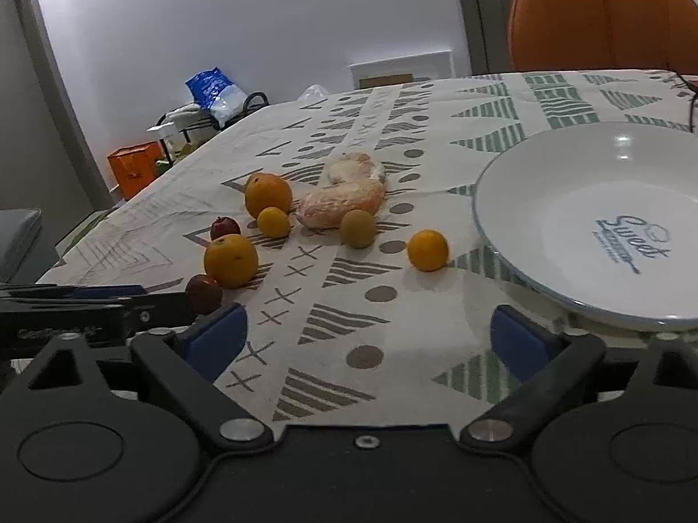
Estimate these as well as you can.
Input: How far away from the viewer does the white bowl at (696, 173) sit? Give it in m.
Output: Estimated at 0.228m.
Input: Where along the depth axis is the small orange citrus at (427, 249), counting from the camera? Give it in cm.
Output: I'd estimate 24.3cm.
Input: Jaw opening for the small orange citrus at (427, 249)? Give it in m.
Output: Something like 0.026m.
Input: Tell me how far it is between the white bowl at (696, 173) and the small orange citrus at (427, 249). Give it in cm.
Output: About 19.9cm.
